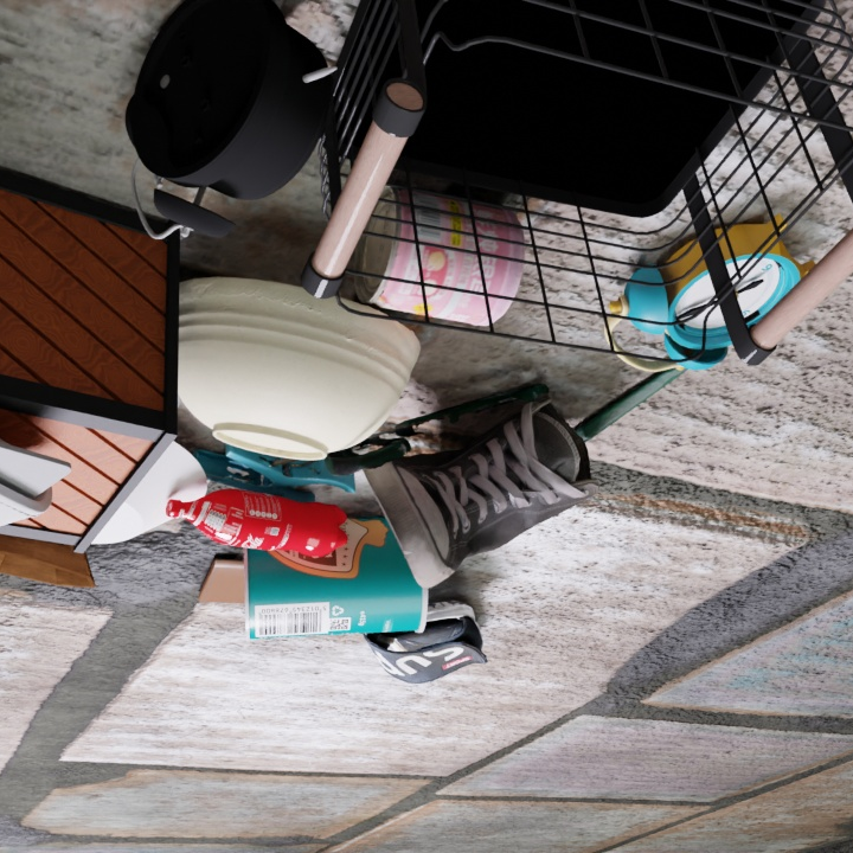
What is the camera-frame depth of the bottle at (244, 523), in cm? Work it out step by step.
Edges: (165, 507), (346, 536)
Actual size across the line of sight: about 13.7 cm
Size in pixels = sqrt((346 - 165)^2 + (536 - 507)^2) = 183 px
Focal length: about 1090 px
Distance from the camera = focal length * actual size / size in pixels = 1090 * 13.7 / 183 = 81.6 cm
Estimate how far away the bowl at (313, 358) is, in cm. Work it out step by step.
Edges: (177, 355), (420, 355)
Actual size across the line of sight: about 14.1 cm
Size in pixels = 420 - 177 = 243 px
Distance from the camera = focal length * actual size / size in pixels = 1090 * 14.1 / 243 = 63.2 cm
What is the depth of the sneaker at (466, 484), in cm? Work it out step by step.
Edges: (393, 533), (583, 441)
Actual size across the line of sight: about 14.3 cm
Size in pixels = sqrt((583 - 393)^2 + (533 - 441)^2) = 211 px
Distance from the camera = focal length * actual size / size in pixels = 1090 * 14.3 / 211 = 73.9 cm
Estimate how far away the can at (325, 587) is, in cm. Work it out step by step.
Edges: (243, 601), (426, 591)
Actual size across the line of sight: about 15.1 cm
Size in pixels = sqrt((426 - 243)^2 + (601 - 591)^2) = 183 px
Distance from the camera = focal length * actual size / size in pixels = 1090 * 15.1 / 183 = 89.9 cm
